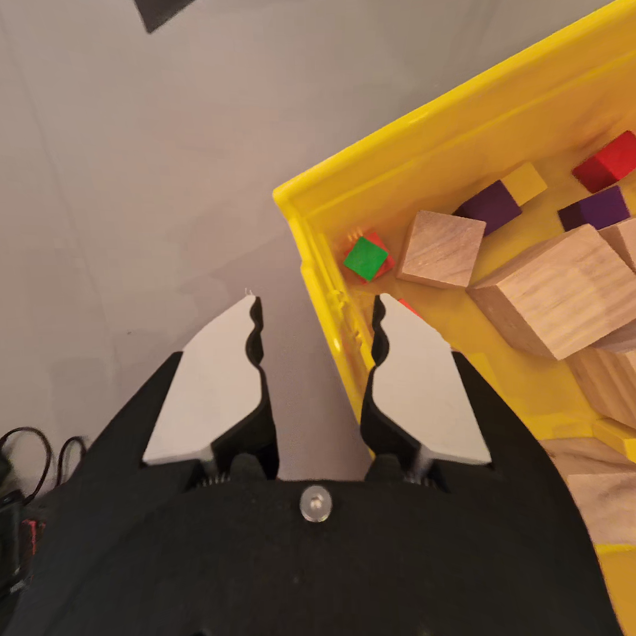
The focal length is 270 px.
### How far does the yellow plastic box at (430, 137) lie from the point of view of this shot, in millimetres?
~113 millimetres.

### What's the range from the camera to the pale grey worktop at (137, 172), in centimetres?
~24.8 centimetres.

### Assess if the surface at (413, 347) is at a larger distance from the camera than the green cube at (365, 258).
Nope.

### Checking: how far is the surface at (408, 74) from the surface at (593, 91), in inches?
~4.8 inches.

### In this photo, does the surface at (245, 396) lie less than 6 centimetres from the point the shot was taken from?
Nope.

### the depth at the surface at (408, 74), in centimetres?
~19.5 centimetres.

